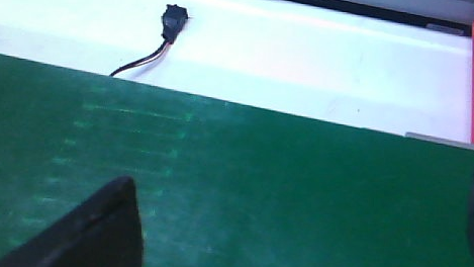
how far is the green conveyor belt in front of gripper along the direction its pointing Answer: 17.5 cm
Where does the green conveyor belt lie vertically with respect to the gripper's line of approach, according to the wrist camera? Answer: 13.5 cm down
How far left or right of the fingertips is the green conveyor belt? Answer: 1.5 cm left
